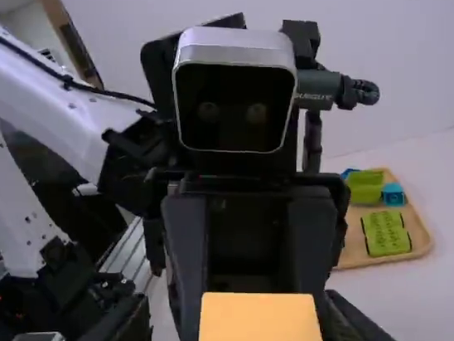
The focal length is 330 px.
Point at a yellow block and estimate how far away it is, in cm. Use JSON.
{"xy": [260, 339], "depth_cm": 7.8}
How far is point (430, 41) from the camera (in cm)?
66.2
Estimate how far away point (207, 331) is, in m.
0.080
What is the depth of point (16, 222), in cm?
36.4
